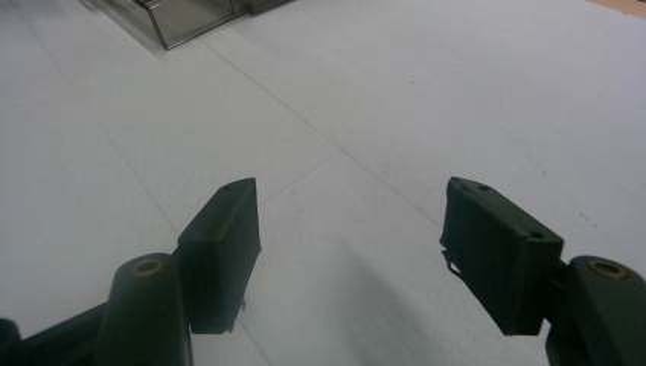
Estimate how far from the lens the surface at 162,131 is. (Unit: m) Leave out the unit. 0.191
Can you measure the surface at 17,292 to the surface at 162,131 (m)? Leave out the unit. 0.098
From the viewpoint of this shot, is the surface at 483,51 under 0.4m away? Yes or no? yes
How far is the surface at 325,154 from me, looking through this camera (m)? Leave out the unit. 0.178
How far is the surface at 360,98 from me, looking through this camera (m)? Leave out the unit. 0.211
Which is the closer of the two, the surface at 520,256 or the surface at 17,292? surface at 520,256
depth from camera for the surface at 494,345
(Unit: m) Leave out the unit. 0.123
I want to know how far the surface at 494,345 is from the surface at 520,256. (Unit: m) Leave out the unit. 0.076
